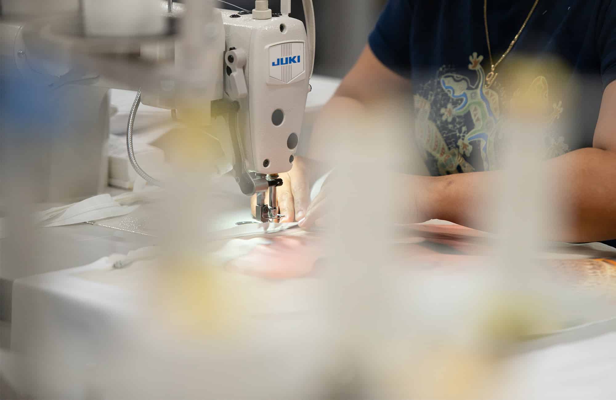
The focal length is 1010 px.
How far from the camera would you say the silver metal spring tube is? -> Roughly 1.30 m
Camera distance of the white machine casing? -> Roughly 1.25 m
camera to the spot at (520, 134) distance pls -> Roughly 1.51 m
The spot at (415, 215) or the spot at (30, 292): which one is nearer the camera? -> The spot at (30, 292)
